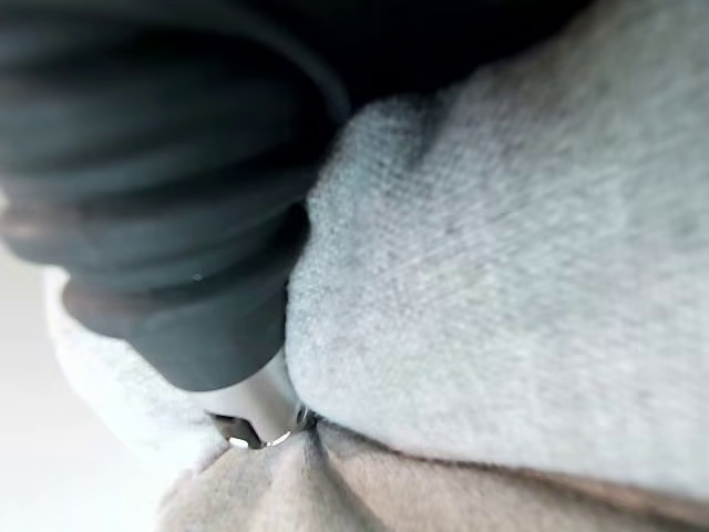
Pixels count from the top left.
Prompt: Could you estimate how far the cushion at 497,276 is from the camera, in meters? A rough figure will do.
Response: Close to 0.05 m.

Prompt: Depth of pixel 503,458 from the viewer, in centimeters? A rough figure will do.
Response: Maybe 6 cm.

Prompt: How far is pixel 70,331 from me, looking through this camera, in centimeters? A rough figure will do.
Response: 9 cm.

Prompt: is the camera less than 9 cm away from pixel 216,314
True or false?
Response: True

